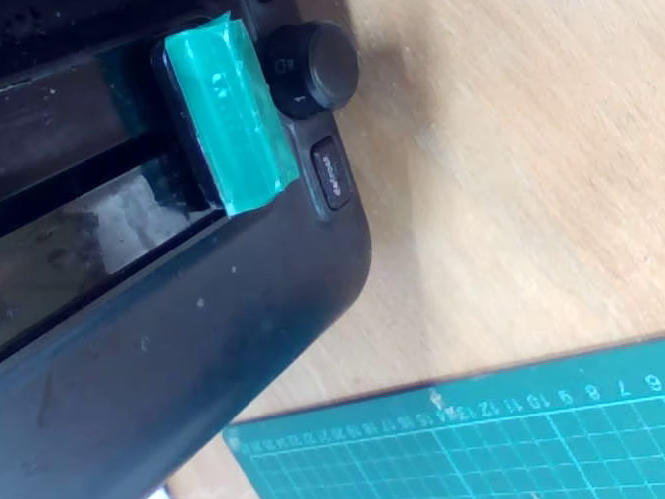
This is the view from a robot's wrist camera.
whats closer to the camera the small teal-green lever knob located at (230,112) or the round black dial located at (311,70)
In the depth comparison of the small teal-green lever knob located at (230,112) and the round black dial located at (311,70), the closer one is the small teal-green lever knob.

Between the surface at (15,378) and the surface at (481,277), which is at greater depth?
Of the surface at (15,378) and the surface at (481,277), the one sitting further away is the surface at (481,277).

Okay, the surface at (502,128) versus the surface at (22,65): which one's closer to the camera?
Comparing the surface at (502,128) with the surface at (22,65), the nearer to the camera is the surface at (22,65).

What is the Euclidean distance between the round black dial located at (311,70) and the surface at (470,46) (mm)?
The Euclidean distance from the round black dial located at (311,70) to the surface at (470,46) measures 74 mm.

